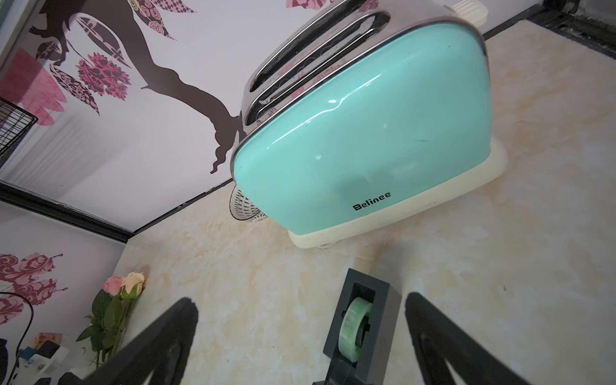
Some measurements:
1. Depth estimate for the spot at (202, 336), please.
Approximately 364 millimetres.
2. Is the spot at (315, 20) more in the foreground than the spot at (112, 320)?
Yes.
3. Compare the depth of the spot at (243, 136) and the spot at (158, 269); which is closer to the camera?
The spot at (243, 136).
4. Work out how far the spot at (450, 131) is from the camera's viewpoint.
Approximately 190 millimetres.
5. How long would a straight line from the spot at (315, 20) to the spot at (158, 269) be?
Approximately 609 millimetres.
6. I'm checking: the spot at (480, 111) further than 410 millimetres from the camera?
No.
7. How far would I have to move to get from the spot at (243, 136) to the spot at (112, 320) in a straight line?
Approximately 559 millimetres.
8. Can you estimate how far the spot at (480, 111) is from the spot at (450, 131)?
Approximately 24 millimetres.
